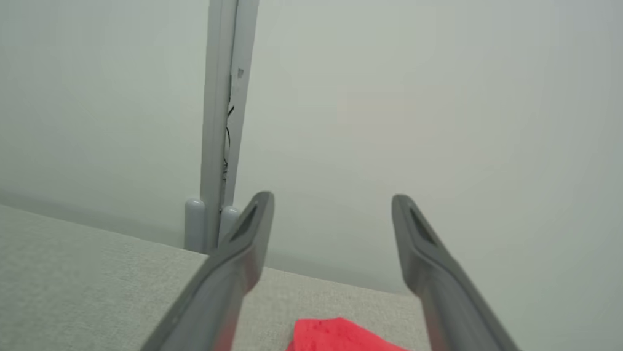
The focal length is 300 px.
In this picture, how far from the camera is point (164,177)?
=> Approximately 0.583 metres.
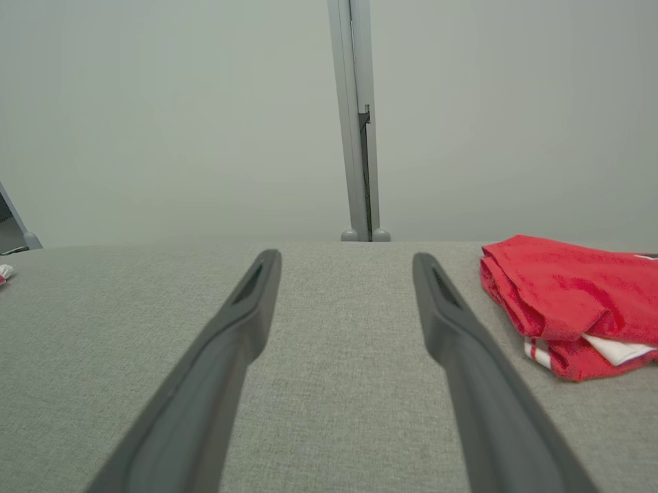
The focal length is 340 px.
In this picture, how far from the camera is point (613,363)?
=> Approximately 0.213 metres.
